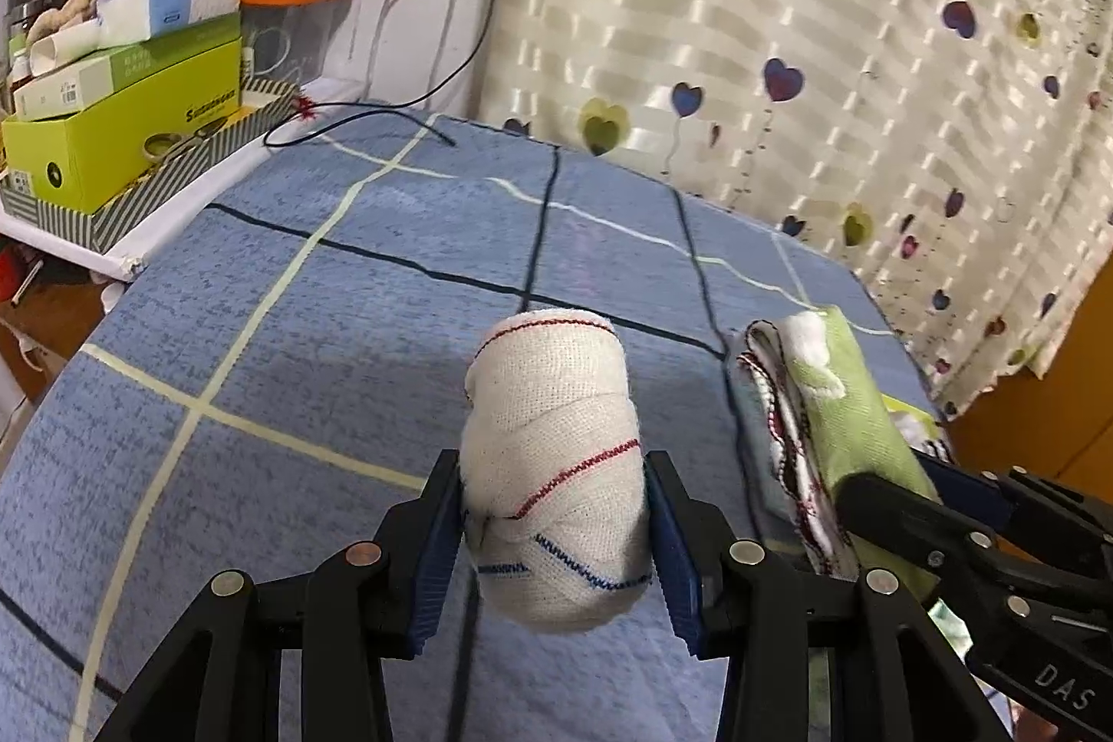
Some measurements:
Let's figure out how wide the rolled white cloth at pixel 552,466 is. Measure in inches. Roughly 1.7 inches
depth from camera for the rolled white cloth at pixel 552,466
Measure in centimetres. Roughly 9.5 centimetres
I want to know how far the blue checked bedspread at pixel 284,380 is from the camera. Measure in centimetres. Roughly 23.0 centimetres
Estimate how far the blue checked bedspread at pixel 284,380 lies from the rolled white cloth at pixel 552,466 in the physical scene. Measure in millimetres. Roughly 198 millimetres
